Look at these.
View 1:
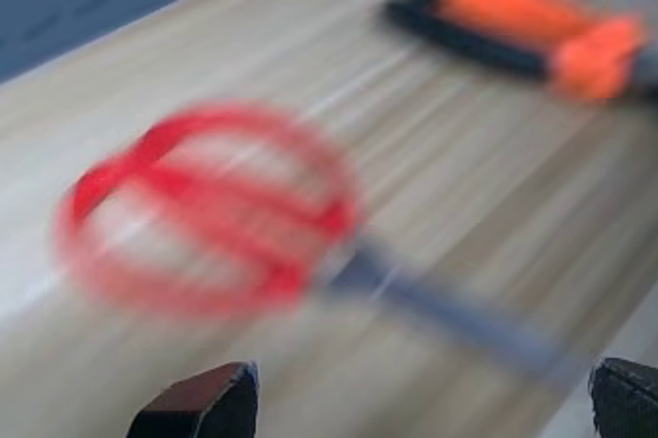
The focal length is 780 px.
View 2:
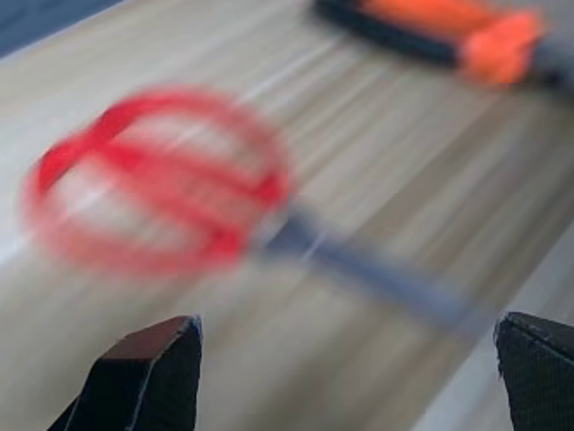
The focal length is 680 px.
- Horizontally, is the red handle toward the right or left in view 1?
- Left.
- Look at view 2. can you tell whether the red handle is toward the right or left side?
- Left.
